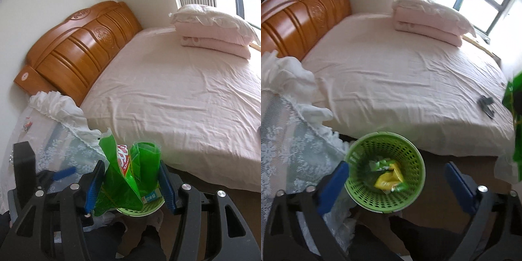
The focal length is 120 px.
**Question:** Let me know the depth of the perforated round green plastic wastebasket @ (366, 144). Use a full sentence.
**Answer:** The distance from the camera to the perforated round green plastic wastebasket @ (366, 144) is 45.0 cm.

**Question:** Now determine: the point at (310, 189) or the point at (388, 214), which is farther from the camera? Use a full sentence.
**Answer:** Depth comparison of the point at (310, 189) and the point at (388, 214): the farther is the point at (388, 214).

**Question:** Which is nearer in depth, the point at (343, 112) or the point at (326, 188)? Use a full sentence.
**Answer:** Of the point at (343, 112) and the point at (326, 188), the camera is closer to the point at (326, 188).

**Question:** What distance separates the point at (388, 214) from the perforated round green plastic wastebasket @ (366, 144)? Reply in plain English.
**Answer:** Straight-line distance, the point at (388, 214) to the perforated round green plastic wastebasket @ (366, 144): 64.9 cm.

